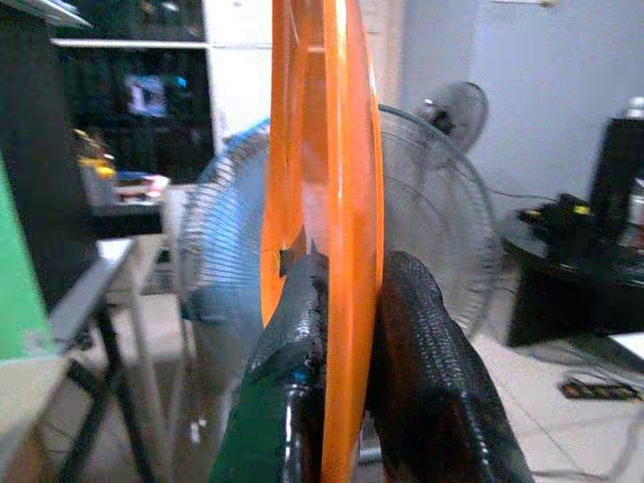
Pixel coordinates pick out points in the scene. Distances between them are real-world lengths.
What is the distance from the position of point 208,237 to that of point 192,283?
0.215 ft

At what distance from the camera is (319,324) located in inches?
2.61

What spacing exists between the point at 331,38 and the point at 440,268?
514mm

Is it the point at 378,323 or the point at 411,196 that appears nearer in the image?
the point at 378,323

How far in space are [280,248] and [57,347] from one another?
398mm

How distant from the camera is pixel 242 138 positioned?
1.702ft

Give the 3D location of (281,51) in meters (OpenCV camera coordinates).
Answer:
(-0.017, -0.077, 0.167)

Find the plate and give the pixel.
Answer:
[337, 202]

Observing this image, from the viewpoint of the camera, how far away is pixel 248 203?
53.1cm

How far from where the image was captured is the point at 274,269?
0.221 metres

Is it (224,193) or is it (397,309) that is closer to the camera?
(397,309)

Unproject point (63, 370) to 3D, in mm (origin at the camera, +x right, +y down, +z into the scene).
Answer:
(-287, 144, 460)

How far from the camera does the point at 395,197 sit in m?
0.520

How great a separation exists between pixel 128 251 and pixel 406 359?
931 mm

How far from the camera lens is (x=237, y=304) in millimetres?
543

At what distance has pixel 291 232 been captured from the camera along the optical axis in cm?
19.8

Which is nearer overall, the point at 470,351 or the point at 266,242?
the point at 470,351

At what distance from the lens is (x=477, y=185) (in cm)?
52.1
